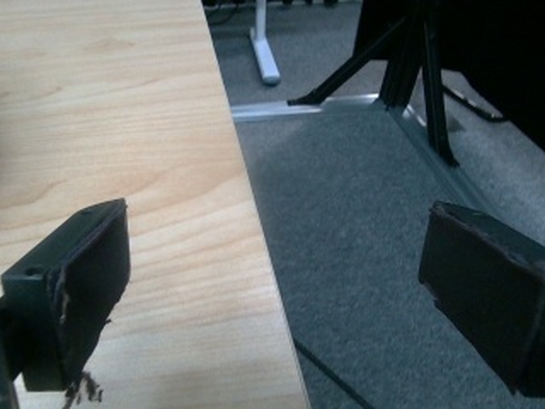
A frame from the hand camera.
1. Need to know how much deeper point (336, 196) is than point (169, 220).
35.0 inches
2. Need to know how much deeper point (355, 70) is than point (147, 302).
44.6 inches
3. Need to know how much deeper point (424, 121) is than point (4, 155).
44.7 inches
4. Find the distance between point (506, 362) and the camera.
2.9 inches
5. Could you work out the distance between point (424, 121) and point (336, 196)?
20.1 inches
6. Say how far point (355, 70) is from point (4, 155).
48.4 inches
